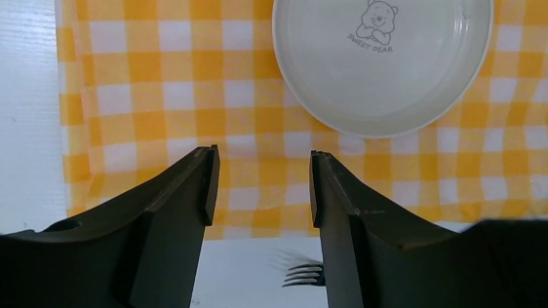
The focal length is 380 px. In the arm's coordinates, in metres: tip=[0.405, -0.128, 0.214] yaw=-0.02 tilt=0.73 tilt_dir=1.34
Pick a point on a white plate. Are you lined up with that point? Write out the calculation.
White plate: at (384, 7)
Going straight down, the gripper lands at: (230, 97)
Gap right in the picture ≈ 0.136 m
Gap up in the picture ≈ 0.081 m
Picture right, in the arm's axes = (cos(yaw), sin(yaw)) = (cos(-0.02), sin(-0.02)) = (1.000, -0.020)
Picture up, in the arm's axes = (-sin(yaw), cos(yaw)) = (0.020, 1.000)
Move = gap right * picture right + gap up * picture up = 0.136 * (1.000, -0.020) + 0.081 * (0.020, 1.000) = (0.138, 0.078) m
Target = tip + move = (0.405, -0.128) + (0.138, 0.078) = (0.543, -0.050) m
Distance to move = sqrt(0.138^2 + 0.078^2) = 0.159 m
Lined up (within 0.02 m)? 0.159 >= 0.02, so no
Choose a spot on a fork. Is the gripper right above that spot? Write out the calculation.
Fork: at (310, 273)
Going straight down, the gripper lands at: (230, 97)
Gap right in the picture ≈ 0.081 m
Gap up in the picture ≈ -0.185 m
Picture right, in the arm's axes = (cos(yaw), sin(yaw)) = (cos(-0.02), sin(-0.02)) = (1.000, -0.020)
Picture up, in the arm's axes = (-sin(yaw), cos(yaw)) = (0.020, 1.000)
Move = gap right * picture right + gap up * picture up = 0.081 * (1.000, -0.020) + (-0.185) * (0.020, 1.000) = (0.077, -0.187) m
Target = tip + move = (0.405, -0.128) + (0.077, -0.187) = (0.482, -0.315) m
Distance to move = sqrt(0.077^2 + (-0.187)^2) = 0.202 m
Lined up (within 0.02 m)? 0.202 >= 0.02, so no
